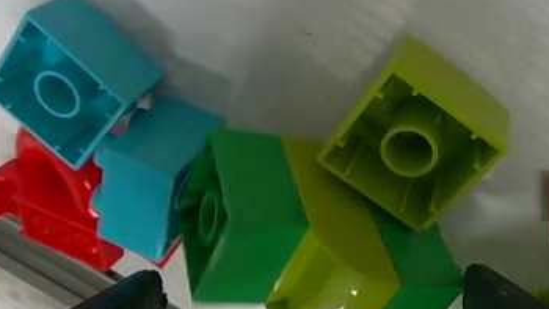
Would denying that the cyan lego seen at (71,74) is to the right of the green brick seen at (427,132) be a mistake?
no
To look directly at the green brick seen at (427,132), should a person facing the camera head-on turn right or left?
left
